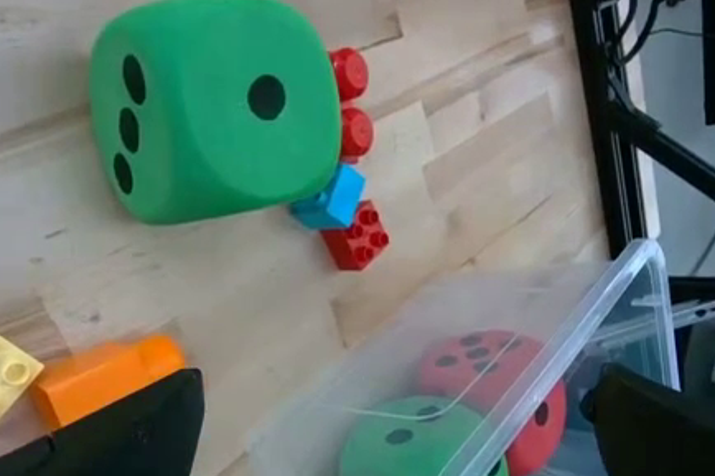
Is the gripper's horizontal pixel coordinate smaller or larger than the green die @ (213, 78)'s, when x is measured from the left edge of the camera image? larger
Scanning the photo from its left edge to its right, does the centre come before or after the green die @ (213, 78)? after
